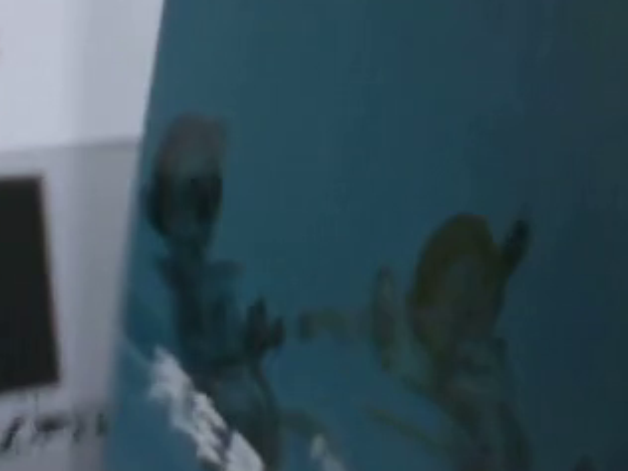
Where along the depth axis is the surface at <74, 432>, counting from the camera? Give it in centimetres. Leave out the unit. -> 28.6
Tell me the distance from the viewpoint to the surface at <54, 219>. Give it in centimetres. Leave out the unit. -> 28.8
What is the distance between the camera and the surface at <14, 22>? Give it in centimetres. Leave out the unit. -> 28.8
